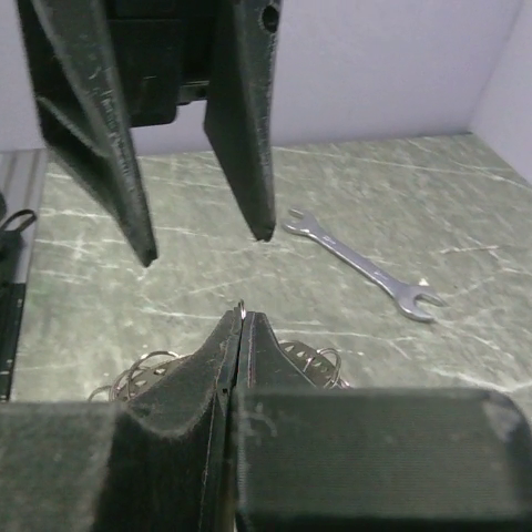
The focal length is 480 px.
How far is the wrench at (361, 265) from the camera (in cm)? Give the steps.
Physical size ≈ 18.8 cm
Opposite edges: (288, 220), (417, 301)
Apparent size = √((417 − 288)² + (301 − 220)²) = 152 px
Depth = focal length × physical size / apparent size = 480 × 18.8 / 152 = 59.4 cm
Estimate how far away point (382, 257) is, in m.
0.58
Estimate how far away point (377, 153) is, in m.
0.76
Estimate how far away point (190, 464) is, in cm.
4.8
